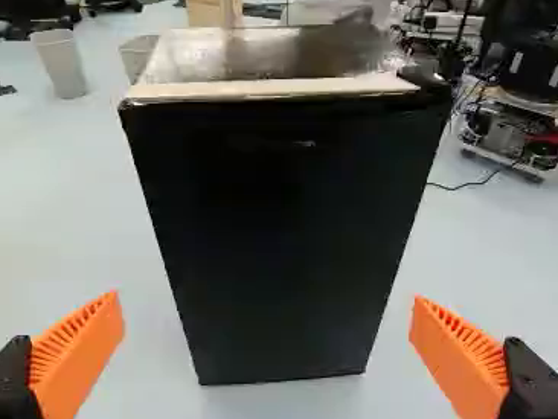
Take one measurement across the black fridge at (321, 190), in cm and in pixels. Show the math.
Physical span ≈ 46.6 cm
Edge pixels: (152, 222), (429, 171)
Span in pixels = √((429 − 152)² + (222 − 171)²) = 282 px
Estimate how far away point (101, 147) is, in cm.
202.0
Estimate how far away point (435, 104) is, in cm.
51.2
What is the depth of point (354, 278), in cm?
74.5
